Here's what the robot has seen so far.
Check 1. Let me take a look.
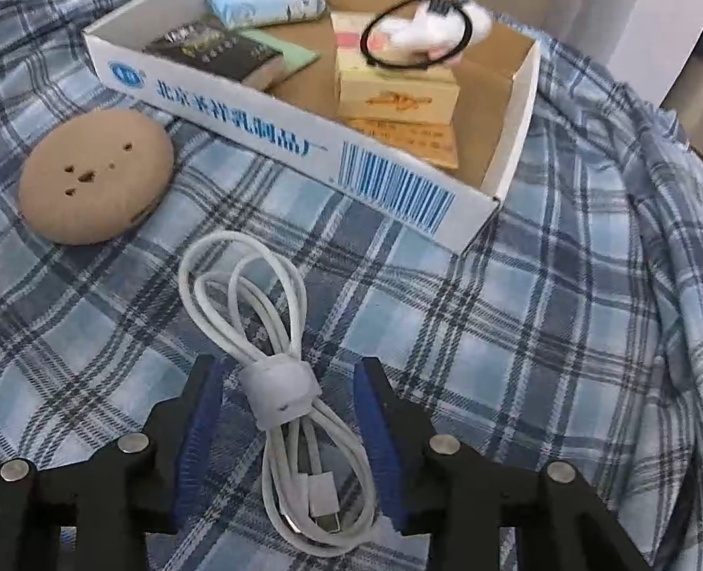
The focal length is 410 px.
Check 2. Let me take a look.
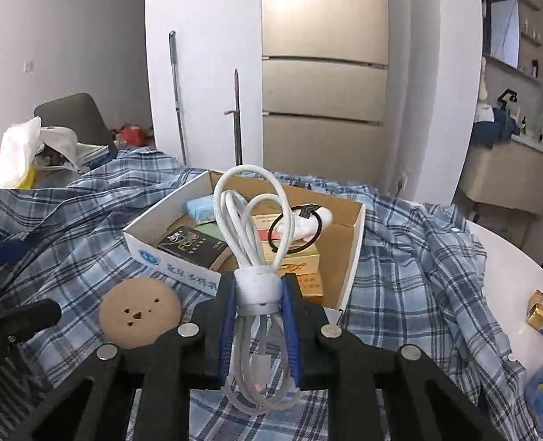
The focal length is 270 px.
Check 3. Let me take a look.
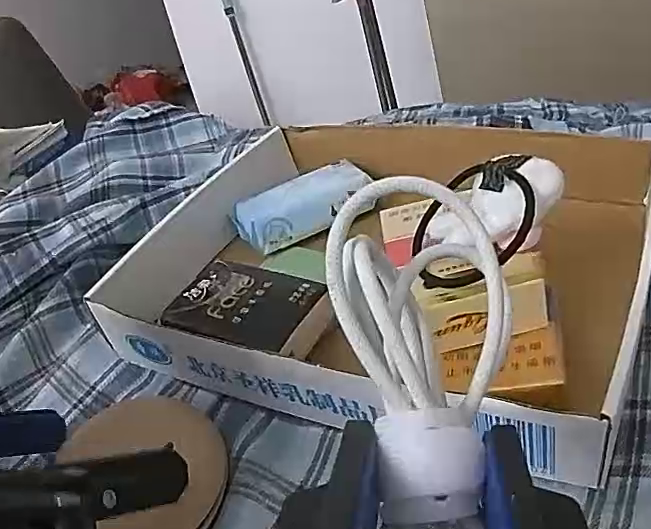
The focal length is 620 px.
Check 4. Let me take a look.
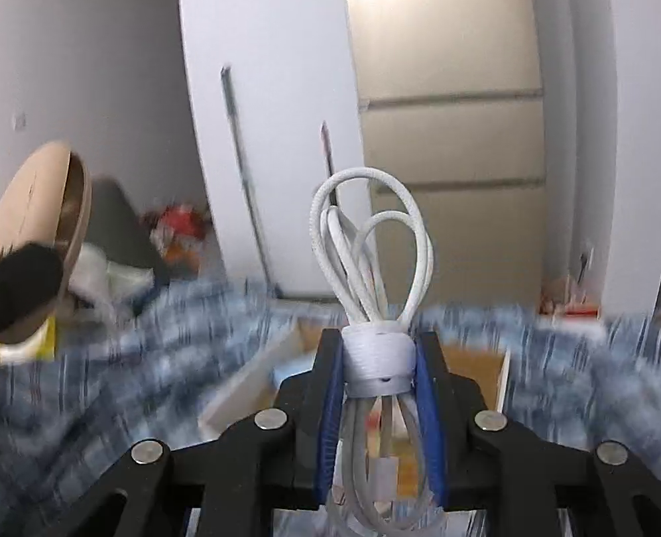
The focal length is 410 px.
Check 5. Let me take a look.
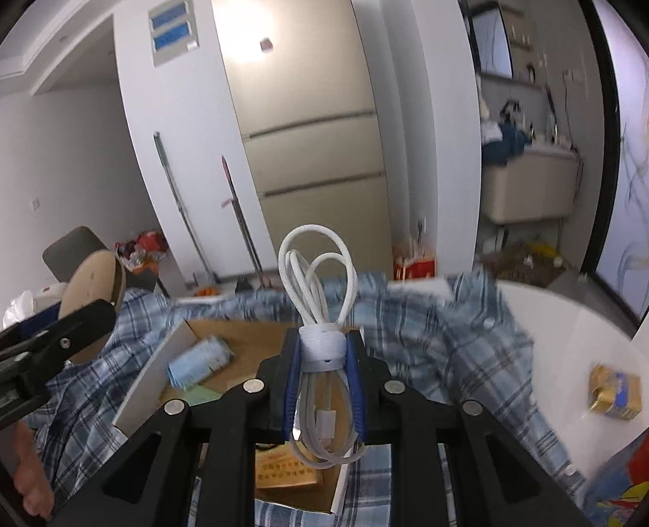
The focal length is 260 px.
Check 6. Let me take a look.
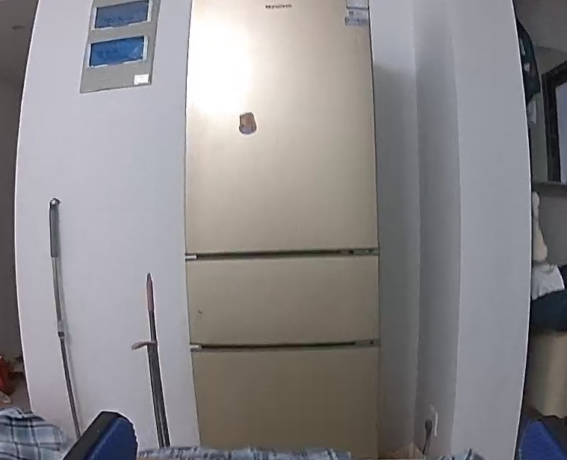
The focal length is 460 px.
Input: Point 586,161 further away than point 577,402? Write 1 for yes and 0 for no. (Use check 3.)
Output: 1
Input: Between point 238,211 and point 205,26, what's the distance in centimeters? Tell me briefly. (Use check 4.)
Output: roughly 91.4 cm
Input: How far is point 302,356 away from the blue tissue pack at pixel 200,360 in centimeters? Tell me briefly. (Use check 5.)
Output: Somewhere around 21.8 cm.
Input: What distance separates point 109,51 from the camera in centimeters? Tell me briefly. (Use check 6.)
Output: It's roughly 177.6 cm from the lens.
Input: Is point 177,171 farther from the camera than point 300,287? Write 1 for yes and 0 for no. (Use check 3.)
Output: 1
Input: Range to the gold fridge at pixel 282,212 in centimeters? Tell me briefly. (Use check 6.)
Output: It's about 121.7 cm away.
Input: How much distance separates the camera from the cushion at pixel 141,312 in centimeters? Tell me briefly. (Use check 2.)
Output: Close to 21.1 cm.
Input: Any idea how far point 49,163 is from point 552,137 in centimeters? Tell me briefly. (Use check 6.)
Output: roughly 214.9 cm
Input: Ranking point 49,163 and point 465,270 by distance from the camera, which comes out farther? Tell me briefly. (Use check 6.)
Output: Point 49,163 is the farther one.
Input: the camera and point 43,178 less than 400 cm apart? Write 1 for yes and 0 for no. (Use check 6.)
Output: 1
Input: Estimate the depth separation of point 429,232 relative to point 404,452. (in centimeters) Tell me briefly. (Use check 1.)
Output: It's 9.4 cm deeper.
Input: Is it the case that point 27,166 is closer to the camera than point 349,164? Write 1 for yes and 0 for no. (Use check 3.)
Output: 0
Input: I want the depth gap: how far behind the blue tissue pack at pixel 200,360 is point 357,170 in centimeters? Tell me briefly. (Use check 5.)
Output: Point 357,170 sits 69.7 cm further back.
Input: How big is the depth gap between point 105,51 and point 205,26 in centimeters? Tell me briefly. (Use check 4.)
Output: 91.3 cm farther.
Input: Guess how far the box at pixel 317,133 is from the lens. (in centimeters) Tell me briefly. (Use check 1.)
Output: Close to 15.6 cm.
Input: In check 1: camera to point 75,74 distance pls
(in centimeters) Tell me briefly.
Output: It's roughly 20.2 cm from the lens.
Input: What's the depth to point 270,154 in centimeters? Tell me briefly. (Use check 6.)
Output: Roughly 122.2 cm from the viewpoint.
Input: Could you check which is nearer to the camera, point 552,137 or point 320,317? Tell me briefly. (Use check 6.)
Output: Point 320,317 is in front.
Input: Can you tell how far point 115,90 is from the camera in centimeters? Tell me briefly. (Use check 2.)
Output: The depth is 258.4 cm.
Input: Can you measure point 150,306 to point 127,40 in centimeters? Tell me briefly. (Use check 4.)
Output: Close to 308.4 cm.
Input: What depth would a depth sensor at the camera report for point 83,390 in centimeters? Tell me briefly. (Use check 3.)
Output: Looks like 30.2 cm.
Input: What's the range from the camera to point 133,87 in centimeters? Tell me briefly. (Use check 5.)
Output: Approximately 106.1 cm.
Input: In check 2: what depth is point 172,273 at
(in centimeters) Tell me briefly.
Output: Close to 25.9 cm.
